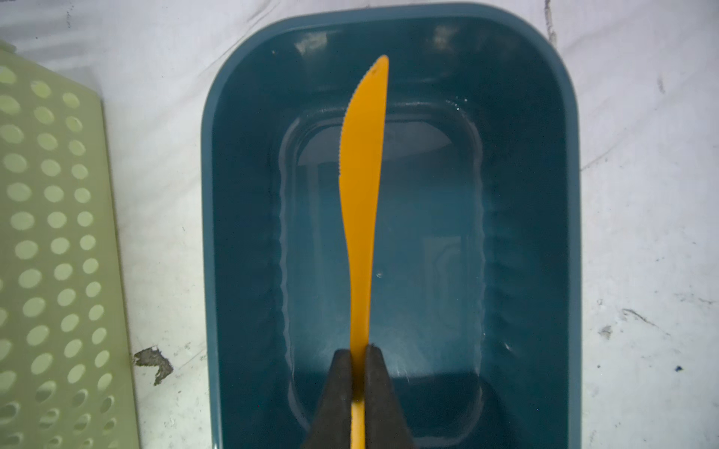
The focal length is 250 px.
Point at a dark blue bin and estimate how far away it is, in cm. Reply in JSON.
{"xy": [478, 312], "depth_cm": 16.7}
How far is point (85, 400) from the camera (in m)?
0.156
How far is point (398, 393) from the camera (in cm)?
17.4
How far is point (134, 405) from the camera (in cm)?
18.8
